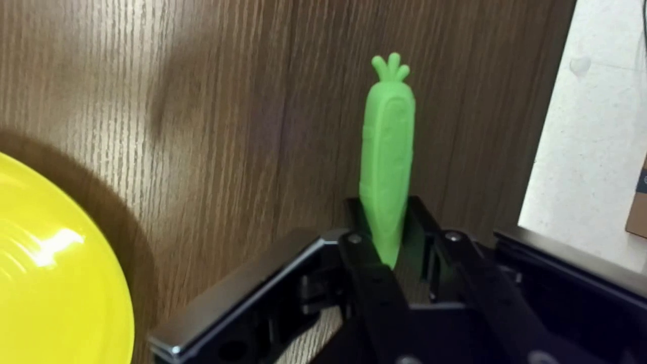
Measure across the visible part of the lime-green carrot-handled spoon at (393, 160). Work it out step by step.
Physical size: about 2.2 cm
Opposite edges: (360, 159), (412, 162)
Size in pixels = sqrt((412 - 360)^2 + (162 - 159)^2) = 52 px
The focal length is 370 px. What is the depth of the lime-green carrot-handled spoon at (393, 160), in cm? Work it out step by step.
Depth = focal length * physical size / size in pixels = 370 * 2.2 / 52 = 15.7 cm
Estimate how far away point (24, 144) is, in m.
0.174
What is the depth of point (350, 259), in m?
0.113
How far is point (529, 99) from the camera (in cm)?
20.4
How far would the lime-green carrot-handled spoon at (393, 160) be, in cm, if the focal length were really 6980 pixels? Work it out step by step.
Depth = focal length * physical size / size in pixels = 6980 * 2.2 / 52 = 295.3 cm
